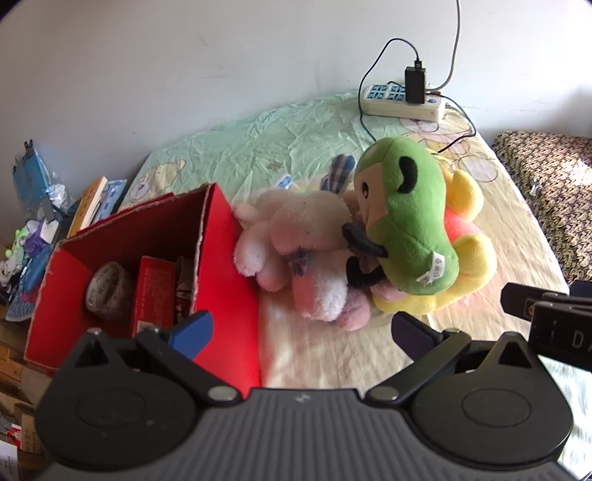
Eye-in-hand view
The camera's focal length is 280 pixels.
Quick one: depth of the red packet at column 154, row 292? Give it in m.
About 0.264 metres
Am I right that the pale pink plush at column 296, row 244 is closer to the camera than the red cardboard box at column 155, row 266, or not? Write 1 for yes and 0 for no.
1
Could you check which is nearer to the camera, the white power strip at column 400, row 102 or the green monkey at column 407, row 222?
The green monkey
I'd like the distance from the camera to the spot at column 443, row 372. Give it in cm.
About 7.3 centimetres
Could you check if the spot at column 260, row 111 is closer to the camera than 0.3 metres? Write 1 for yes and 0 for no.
0
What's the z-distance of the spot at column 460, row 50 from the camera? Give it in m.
About 0.451 metres
